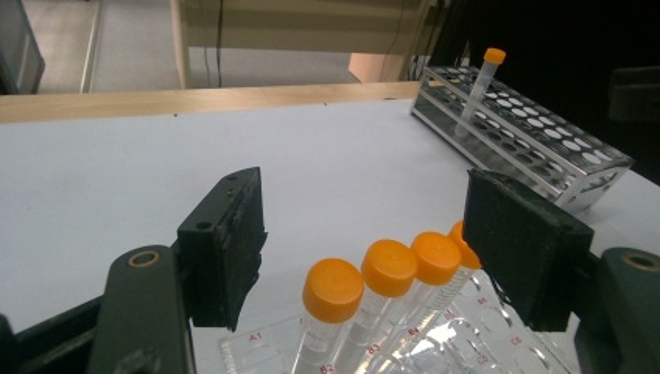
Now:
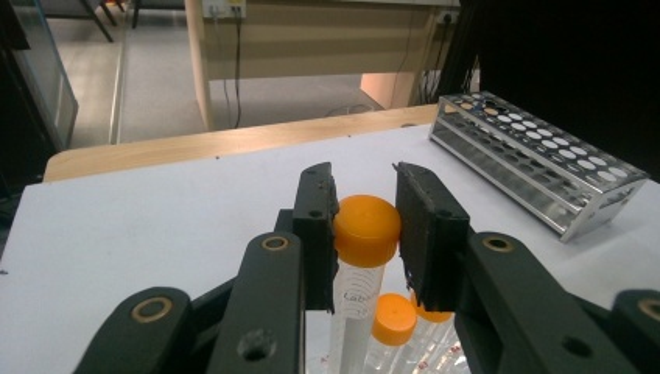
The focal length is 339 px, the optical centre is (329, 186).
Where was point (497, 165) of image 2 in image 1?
[479, 144]
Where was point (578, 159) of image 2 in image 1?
[563, 140]
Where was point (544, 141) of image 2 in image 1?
[529, 119]
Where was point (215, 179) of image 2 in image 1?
[169, 138]
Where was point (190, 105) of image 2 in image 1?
[170, 74]
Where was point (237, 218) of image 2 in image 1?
[188, 180]
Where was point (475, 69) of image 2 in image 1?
[465, 55]
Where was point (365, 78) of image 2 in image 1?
[353, 59]
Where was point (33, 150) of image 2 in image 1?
out of view
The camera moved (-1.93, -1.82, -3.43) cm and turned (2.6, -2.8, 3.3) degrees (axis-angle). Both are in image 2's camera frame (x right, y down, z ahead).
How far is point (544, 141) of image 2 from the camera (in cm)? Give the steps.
Match in image 1: (529, 119)
Lens distortion: small
With the camera's turn undone = (529, 119) rotated by (-2.6, 2.8, -3.3) degrees = (546, 121)
Parallax in y = 121 - 141 = -20 px
Pixels from centre = 121 - 186 = -65 px
Depth = (focal length * move down - pixels from centre * move ahead) / parallax = (339 * (-1.82) - (-65) * (-3.43)) / (-20) = (-616.98 - 222.95) / (-20) = -839.93 / (-20) = 42.0 cm
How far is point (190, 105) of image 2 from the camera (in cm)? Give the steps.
Match in image 1: (170, 74)
Lens distortion: small
With the camera's turn undone = (170, 74) rotated by (-2.6, 2.8, -3.3) degrees = (186, 102)
Parallax in x = 186 - 190 = -4 px, too small to triangulate
Estimated depth ≈ 208.3 cm
